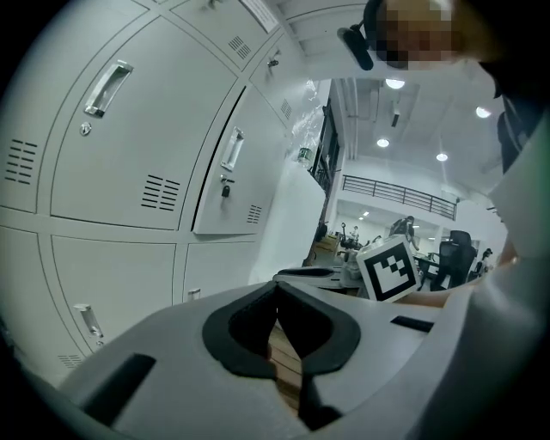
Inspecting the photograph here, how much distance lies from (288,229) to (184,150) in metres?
0.497

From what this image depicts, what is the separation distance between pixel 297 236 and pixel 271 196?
306 mm

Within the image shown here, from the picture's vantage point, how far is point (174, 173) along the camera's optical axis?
0.217 meters

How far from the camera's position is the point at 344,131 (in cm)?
407.0

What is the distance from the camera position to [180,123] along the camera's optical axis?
0.190 m

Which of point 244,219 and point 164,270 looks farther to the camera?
point 244,219

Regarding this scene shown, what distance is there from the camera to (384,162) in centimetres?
439.5

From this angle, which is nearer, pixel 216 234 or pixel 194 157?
pixel 194 157

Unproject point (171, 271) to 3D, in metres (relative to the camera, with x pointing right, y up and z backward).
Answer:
(-0.249, -0.127, -0.252)

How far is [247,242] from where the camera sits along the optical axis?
1.529ft

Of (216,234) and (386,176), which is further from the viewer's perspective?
(386,176)

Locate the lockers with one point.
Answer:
(130, 147)

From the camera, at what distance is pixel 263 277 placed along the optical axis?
55.0cm

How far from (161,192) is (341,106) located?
516.4 centimetres

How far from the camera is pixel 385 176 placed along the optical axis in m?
4.411

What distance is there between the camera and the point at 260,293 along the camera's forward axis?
0.277 feet

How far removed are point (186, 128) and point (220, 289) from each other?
0.476 m

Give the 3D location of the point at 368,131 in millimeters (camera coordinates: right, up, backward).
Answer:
(3598, 3379, -3784)
